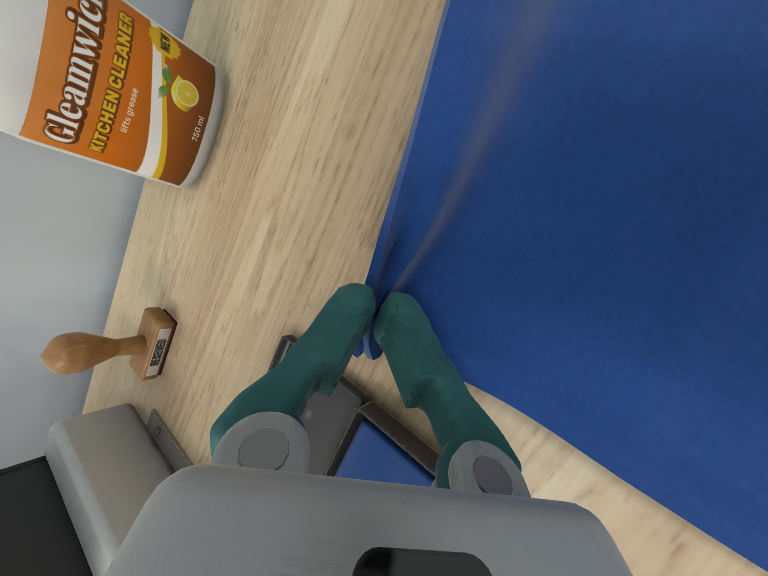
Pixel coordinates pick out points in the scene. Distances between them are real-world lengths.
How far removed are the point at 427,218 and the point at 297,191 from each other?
0.122 meters

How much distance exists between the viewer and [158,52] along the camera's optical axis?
19.5 centimetres

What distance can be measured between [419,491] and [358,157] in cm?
17.4

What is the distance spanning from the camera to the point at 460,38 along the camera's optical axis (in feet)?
0.325

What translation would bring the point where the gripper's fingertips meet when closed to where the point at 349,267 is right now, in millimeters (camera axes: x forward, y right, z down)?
(56, -17, -21)

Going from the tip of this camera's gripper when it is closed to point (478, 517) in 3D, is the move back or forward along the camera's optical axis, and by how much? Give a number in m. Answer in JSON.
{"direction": "back", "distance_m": 0.078}

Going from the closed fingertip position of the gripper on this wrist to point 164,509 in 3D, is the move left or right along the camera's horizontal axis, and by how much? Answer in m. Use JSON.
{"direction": "left", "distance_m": 0.023}

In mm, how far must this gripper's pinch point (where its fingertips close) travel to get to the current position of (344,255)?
68

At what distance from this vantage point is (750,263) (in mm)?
97

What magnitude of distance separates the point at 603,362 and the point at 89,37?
31.4cm

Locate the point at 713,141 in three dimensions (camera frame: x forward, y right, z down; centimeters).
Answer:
(10.3, 11.6, -5.2)

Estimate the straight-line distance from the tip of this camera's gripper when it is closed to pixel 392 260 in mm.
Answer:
22

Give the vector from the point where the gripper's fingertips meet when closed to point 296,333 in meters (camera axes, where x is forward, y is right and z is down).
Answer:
(0.075, -0.055, 0.022)

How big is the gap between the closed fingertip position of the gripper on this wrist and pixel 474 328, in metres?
0.045

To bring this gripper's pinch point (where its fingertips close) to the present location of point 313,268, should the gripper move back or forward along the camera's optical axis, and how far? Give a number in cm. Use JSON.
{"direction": "forward", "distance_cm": 7.0}

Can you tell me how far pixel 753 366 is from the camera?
9.7cm

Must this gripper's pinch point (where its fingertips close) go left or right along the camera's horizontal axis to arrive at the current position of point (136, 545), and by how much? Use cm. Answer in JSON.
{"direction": "left", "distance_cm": 2.4}

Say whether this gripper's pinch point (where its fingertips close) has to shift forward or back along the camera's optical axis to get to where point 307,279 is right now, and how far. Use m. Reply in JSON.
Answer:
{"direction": "forward", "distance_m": 0.072}

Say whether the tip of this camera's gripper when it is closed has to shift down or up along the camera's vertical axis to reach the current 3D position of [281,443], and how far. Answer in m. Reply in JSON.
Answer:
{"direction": "down", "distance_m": 0.023}

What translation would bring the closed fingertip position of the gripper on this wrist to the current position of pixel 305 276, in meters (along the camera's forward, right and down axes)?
(0.073, -0.049, -0.016)
